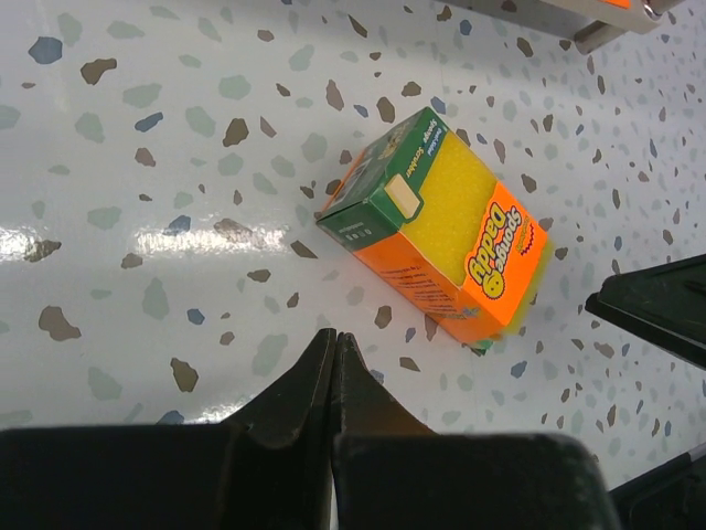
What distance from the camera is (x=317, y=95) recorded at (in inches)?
10.93

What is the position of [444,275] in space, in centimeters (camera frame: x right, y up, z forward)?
(4.5, -0.4, 22.9)

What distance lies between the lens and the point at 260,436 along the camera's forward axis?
66 mm

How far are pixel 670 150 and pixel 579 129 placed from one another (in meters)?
0.17

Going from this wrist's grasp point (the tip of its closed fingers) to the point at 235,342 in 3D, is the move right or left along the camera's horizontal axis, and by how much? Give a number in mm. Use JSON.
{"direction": "left", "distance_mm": 61}

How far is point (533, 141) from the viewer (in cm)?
37.5

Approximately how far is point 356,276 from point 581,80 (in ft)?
1.07

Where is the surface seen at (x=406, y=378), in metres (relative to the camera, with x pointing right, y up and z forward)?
(0.031, -0.073, 0.289)

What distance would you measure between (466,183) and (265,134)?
0.12 metres

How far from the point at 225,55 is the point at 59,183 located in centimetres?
11.7

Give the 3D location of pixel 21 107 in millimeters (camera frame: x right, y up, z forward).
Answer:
(-160, 76, 201)

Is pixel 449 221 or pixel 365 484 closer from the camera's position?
pixel 365 484

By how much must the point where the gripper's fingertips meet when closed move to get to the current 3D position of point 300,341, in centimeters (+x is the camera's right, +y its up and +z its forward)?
(-2.7, -1.9, 10.8)

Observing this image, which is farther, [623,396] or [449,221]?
[623,396]

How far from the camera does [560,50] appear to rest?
1.344 ft

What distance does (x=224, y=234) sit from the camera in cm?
24.1

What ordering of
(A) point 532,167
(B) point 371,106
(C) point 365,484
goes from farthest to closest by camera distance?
(A) point 532,167
(B) point 371,106
(C) point 365,484

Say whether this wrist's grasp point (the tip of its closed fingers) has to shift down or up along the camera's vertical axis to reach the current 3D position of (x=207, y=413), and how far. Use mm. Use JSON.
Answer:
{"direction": "down", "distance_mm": 53}

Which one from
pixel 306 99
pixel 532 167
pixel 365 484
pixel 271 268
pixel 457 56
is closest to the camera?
pixel 365 484

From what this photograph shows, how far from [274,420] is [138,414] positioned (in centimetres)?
17.2

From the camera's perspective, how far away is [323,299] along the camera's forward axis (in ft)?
0.87

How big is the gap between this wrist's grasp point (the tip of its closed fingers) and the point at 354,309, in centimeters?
12.7

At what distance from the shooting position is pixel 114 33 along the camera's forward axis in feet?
0.73

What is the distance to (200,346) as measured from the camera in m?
0.23

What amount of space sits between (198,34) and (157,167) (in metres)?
0.08

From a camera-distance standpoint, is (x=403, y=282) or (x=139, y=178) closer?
(x=139, y=178)

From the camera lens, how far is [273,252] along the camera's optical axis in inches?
9.98
